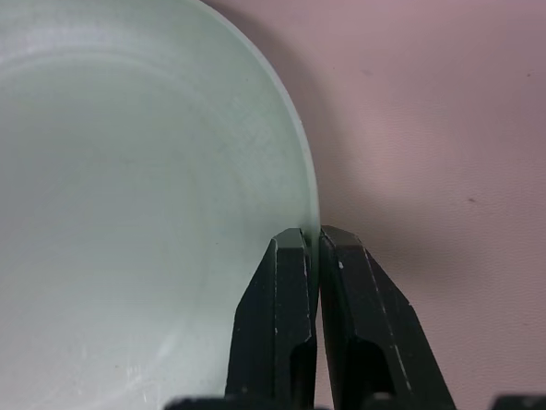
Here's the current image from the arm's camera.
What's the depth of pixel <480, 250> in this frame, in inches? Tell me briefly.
From the lens, pixel <480, 250> is about 4.5 inches away.
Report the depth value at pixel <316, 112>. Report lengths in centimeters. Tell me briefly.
Pixel <316, 112> appears at a camera distance of 12.7 centimeters.
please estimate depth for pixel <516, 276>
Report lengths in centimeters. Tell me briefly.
The camera sees pixel <516, 276> at a depth of 11.3 centimeters.
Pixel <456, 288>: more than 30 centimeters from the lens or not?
no
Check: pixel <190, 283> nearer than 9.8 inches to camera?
yes
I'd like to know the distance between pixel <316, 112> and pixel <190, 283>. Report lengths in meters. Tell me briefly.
The estimated distance from pixel <190, 283> to pixel <316, 112> is 0.072 meters.
